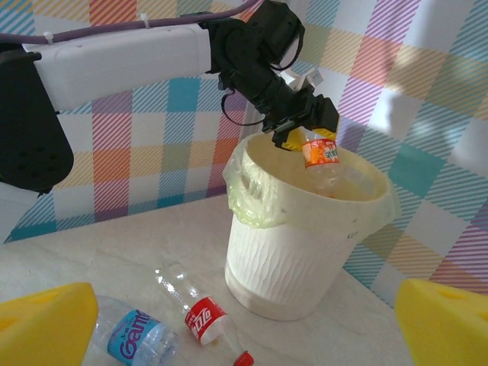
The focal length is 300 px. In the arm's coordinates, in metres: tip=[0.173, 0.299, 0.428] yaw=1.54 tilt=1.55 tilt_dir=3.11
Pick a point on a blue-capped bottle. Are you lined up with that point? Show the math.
Blue-capped bottle: pixel (133, 337)
Going straight down, the gripper lands: below the image
Error right in the image ≈ -0.085 m
Error up in the image ≈ 0.209 m
Image right, in the arm's axes = (cos(yaw), sin(yaw)) = (cos(1.54), sin(1.54)) = (0.031, 1.000)
Image up, in the arm's axes = (-sin(yaw), cos(yaw)) = (-1.000, 0.031)
Move = error right × image right + error up × image up = -0.085 × (0.031, 1.000) + 0.209 × (-1.000, 0.031) = (-0.212, -0.079) m
New position = tip + move = (0.173, 0.299) + (-0.212, -0.079) = (-0.039, 0.220) m
Distance to move = √((-0.212)² + (-0.079)²) = 0.226 m
Lined up (within 0.02 m)? 0.226 ≥ 0.02, so no
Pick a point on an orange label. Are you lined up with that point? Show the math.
Orange label: pixel (319, 152)
Going straight down, the gripper lands: below the image
Error right in the image ≈ 0.142 m
Error up in the image ≈ 0.387 m
Image right, in the arm's axes = (cos(yaw), sin(yaw)) = (cos(1.54), sin(1.54)) = (0.031, 1.000)
Image up, in the arm's axes = (-sin(yaw), cos(yaw)) = (-1.000, 0.031)
Move = error right × image right + error up × image up = 0.142 × (0.031, 1.000) + 0.387 × (-1.000, 0.031) = (-0.383, 0.154) m
New position = tip + move = (0.173, 0.299) + (-0.383, 0.154) = (-0.210, 0.453) m
Distance to move = √((-0.383)² + 0.154²) = 0.413 m
Lined up (within 0.02 m)? 0.413 ≥ 0.02, so no
